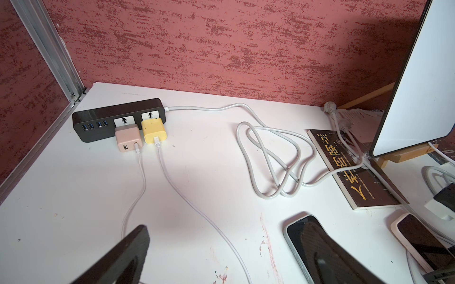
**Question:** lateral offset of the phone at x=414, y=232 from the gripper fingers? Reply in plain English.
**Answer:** That's 0.360m to the right.

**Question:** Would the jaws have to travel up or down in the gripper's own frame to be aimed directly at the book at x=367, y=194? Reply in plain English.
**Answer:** For pointing at the book at x=367, y=194, the required vertical shift in the end effector's frame is down.

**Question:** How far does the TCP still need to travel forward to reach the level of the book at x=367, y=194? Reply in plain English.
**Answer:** Something like 0.192m.

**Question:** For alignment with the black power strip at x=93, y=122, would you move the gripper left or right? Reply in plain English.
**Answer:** The black power strip at x=93, y=122? left.

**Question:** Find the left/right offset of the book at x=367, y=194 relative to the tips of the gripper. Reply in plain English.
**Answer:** 0.302m to the right, more or less.

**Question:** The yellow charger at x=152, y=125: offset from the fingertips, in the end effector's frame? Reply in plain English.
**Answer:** Move 0.153m to the left, 0.036m down and 0.248m forward.

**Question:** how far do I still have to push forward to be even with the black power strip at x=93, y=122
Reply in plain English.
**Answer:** I'd say 0.210m.

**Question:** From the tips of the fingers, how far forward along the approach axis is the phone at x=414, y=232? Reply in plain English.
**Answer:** 0.134m along the approach axis.

